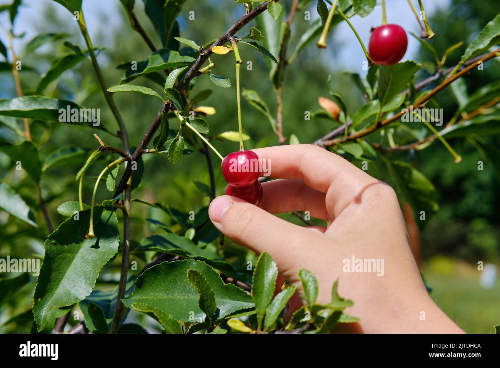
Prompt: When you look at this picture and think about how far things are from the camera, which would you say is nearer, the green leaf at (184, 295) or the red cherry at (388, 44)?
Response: red cherry

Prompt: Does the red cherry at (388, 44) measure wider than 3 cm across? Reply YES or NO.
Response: NO

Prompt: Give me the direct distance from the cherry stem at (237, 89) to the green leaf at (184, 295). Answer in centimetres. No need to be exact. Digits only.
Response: 11

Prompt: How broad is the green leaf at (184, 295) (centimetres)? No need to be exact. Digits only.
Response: 3

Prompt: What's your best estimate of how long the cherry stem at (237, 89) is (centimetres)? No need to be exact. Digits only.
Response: 5

